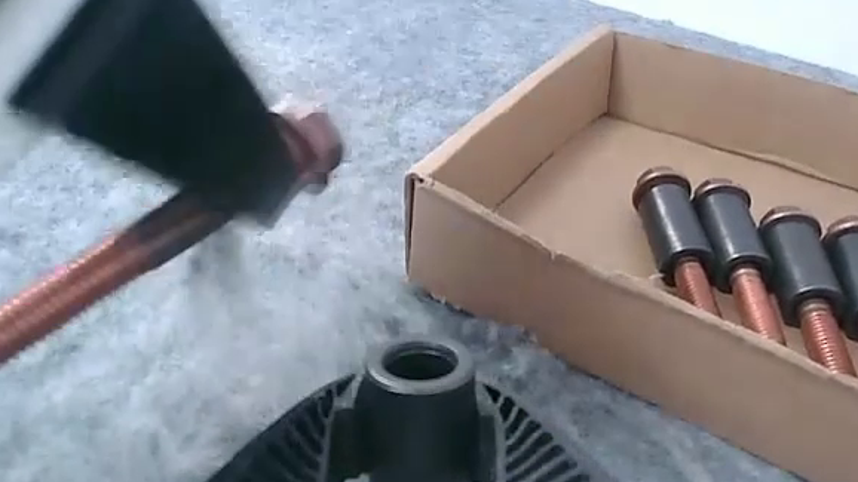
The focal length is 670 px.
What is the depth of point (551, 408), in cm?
18.4
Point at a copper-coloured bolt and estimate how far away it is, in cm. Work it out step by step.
Position in the image: (676, 236)
Edge pixels: (651, 252), (703, 235)
Span in pixels = √((703 - 651)² + (252 - 235)²) = 55 px
True span ≈ 1.8 cm
Distance = focal length × true span / span in pixels = 670 × 1.8 / 55 = 21.9 cm
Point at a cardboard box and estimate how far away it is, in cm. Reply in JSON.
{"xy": [538, 187], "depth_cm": 26.7}
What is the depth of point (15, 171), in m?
0.252
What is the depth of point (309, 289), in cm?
21.1
